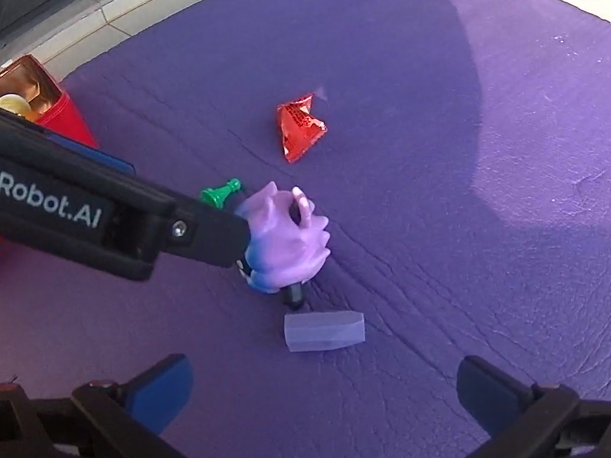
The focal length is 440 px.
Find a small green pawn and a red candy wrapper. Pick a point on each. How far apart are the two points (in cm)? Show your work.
Small green pawn: pixel (229, 189), depth ≈ 27.4 cm
Red candy wrapper: pixel (299, 125), depth ≈ 28.6 cm
Difference in the image plane ≈ 6.2 cm
Depth difference = 28.6 − 27.4 = 1.2 cm
Distance = √(difference in the image plane² + depth difference²) = √(6.2² + 1.2²) = 6.3 cm
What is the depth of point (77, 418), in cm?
7.5
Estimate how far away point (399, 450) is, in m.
0.186
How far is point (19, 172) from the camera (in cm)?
7.0
